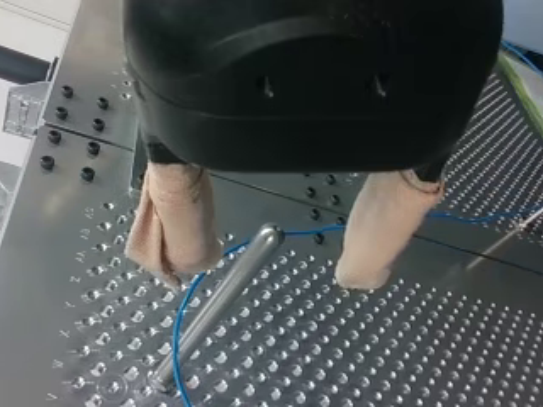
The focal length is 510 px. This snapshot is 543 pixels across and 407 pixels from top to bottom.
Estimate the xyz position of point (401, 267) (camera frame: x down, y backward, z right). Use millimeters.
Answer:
(64, -517, 129)

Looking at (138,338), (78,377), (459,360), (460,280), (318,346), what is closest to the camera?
(78,377)

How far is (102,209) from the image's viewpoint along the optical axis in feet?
1.27

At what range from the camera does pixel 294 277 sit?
0.44m

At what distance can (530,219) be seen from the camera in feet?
2.29

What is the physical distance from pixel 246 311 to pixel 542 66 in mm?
1231

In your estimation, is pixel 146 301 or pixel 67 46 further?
pixel 67 46

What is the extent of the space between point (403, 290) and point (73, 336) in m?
0.31

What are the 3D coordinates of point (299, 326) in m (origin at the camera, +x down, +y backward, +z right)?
(0.097, -0.404, 0.022)

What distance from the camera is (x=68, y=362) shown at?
30.1 centimetres

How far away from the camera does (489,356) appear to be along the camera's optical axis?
1.608 ft

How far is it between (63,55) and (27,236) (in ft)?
0.71

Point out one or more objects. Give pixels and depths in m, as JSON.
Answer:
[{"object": "post", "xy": [219, 306], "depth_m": 0.257}]

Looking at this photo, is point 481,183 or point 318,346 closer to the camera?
point 318,346

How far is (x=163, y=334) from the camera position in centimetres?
34.2

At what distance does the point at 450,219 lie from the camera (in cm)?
62.0

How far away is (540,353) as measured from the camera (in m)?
0.53

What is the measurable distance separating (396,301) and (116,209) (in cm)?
26.5
